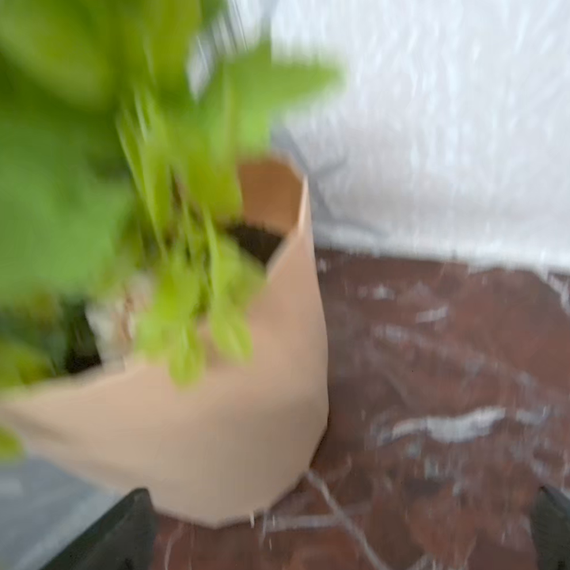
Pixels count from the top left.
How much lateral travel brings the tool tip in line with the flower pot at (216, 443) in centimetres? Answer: Left by 6.2 centimeters.
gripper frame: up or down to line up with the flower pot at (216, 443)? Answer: Down.
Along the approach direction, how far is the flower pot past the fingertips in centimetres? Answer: 7.5 centimeters.
